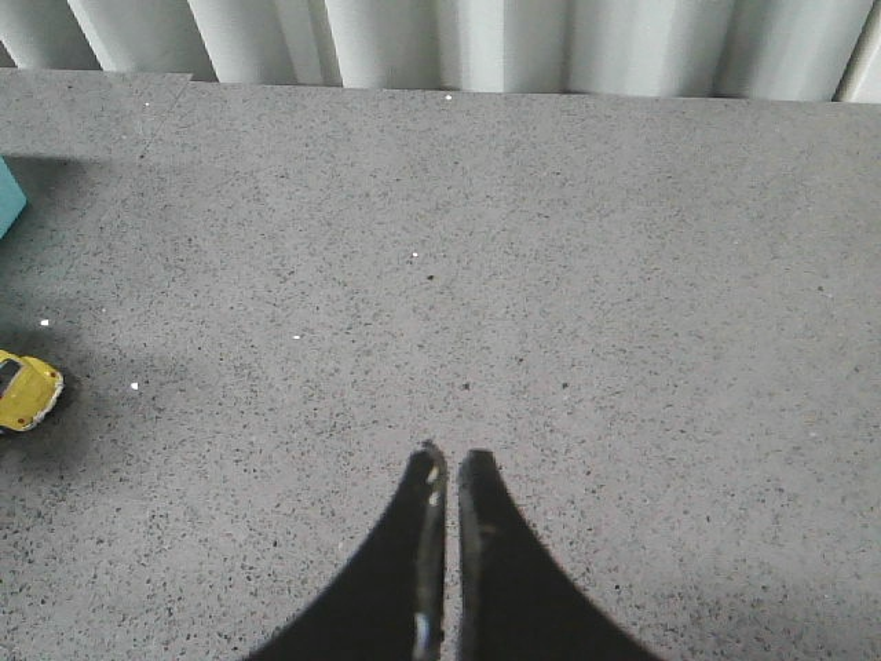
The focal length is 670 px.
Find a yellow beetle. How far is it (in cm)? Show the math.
Pixel: (32, 384)
Edge pixels: (31, 357), (31, 427)
Size in pixels = 427 - 357 = 70 px
Real size ≈ 4.4 cm
Depth = focal length · real size / size in pixels = 670 · 4.4 / 70 = 42.1 cm
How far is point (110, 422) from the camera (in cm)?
42.1
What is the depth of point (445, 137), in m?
0.570
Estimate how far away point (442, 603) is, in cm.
9.6
